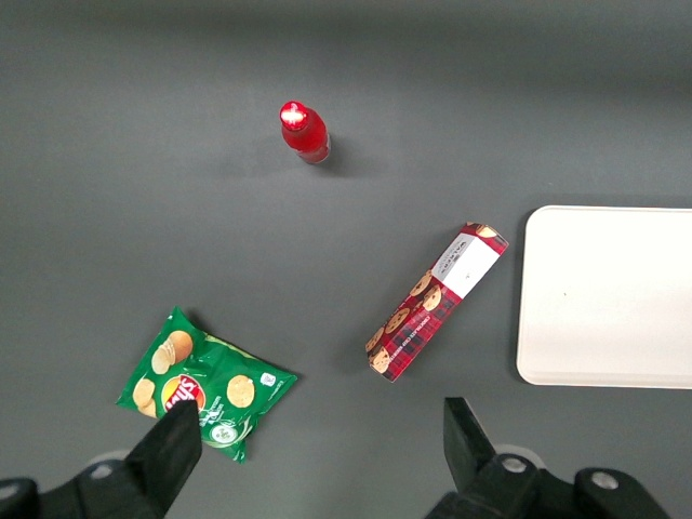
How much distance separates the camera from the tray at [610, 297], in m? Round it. Roughly 0.61m.
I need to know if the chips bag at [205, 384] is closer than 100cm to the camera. yes
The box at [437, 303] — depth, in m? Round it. I'd estimate 0.53m.
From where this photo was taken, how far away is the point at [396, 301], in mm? 621mm, roughly.
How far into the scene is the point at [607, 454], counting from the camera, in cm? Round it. It's about 64cm away.
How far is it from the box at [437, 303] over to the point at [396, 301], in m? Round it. Around 0.10m, point to point.
